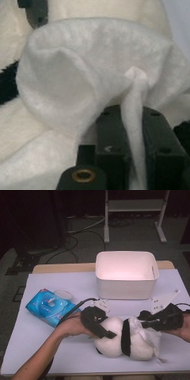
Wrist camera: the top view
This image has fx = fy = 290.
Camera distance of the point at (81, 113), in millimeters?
It's about 105 mm away.
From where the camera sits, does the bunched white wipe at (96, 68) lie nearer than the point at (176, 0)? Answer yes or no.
yes
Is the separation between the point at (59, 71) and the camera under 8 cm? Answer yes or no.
no
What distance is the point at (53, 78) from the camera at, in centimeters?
That's 11.1 cm.
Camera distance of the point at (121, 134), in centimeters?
The point at (121, 134) sits about 8.5 cm away.
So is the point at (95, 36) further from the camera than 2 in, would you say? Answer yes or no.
yes
